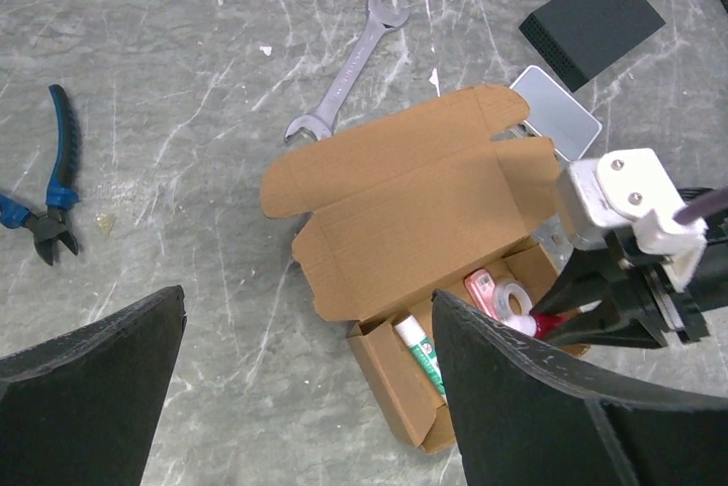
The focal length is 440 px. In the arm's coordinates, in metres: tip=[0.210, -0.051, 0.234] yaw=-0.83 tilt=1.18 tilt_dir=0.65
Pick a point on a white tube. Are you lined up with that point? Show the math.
White tube: at (410, 329)
Where the gripper would land, going straight down: (257, 341)
Error right in the picture ≈ 0.125 m
Error up in the picture ≈ 0.012 m
Picture right, in the arm's axes = (cos(yaw), sin(yaw)) = (cos(-0.83), sin(-0.83)) = (0.675, -0.738)
Picture up, in the arm's axes = (-sin(yaw), cos(yaw)) = (0.738, 0.675)
Move = error right * picture right + error up * picture up = 0.125 * (0.675, -0.738) + 0.012 * (0.738, 0.675) = (0.093, -0.084) m
New position = tip + move = (0.210, -0.051) + (0.093, -0.084) = (0.303, -0.135) m
Distance to move = sqrt(0.093^2 + (-0.084)^2) = 0.125 m
Lined up (within 0.02 m)? 0.125 >= 0.02, so no
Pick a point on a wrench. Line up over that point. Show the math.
Wrench: at (386, 20)
Where the gripper would land, going straight down: (257, 341)
Error right in the picture ≈ 0.116 m
Error up in the picture ≈ 0.336 m
Picture right, in the arm's axes = (cos(yaw), sin(yaw)) = (cos(-0.83), sin(-0.83)) = (0.675, -0.738)
Picture up, in the arm's axes = (-sin(yaw), cos(yaw)) = (0.738, 0.675)
Move = error right * picture right + error up * picture up = 0.116 * (0.675, -0.738) + 0.336 * (0.738, 0.675) = (0.326, 0.141) m
New position = tip + move = (0.210, -0.051) + (0.326, 0.141) = (0.536, 0.090) m
Distance to move = sqrt(0.326^2 + 0.141^2) = 0.355 m
Lined up already (within 0.02 m)? 0.355 >= 0.02, so no
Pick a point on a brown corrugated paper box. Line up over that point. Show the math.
Brown corrugated paper box: at (425, 196)
Where the gripper would land, going straight down: (257, 341)
Error right in the picture ≈ 0.122 m
Error up in the picture ≈ 0.112 m
Picture right, in the arm's axes = (cos(yaw), sin(yaw)) = (cos(-0.83), sin(-0.83)) = (0.675, -0.738)
Picture up, in the arm's axes = (-sin(yaw), cos(yaw)) = (0.738, 0.675)
Move = error right * picture right + error up * picture up = 0.122 * (0.675, -0.738) + 0.112 * (0.738, 0.675) = (0.165, -0.014) m
New position = tip + move = (0.210, -0.051) + (0.165, -0.014) = (0.375, -0.065) m
Distance to move = sqrt(0.165^2 + (-0.014)^2) = 0.166 m
Lined up already (within 0.02 m)? 0.166 >= 0.02, so no
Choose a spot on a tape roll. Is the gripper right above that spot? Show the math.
Tape roll: at (509, 288)
Where the gripper would land, going straight down: (257, 341)
Error right in the picture ≈ 0.223 m
Error up in the picture ≈ 0.052 m
Picture right, in the arm's axes = (cos(yaw), sin(yaw)) = (cos(-0.83), sin(-0.83)) = (0.675, -0.738)
Picture up, in the arm's axes = (-sin(yaw), cos(yaw)) = (0.738, 0.675)
Move = error right * picture right + error up * picture up = 0.223 * (0.675, -0.738) + 0.052 * (0.738, 0.675) = (0.189, -0.129) m
New position = tip + move = (0.210, -0.051) + (0.189, -0.129) = (0.399, -0.180) m
Distance to move = sqrt(0.189^2 + (-0.129)^2) = 0.229 m
Lined up (within 0.02 m)? 0.229 >= 0.02, so no
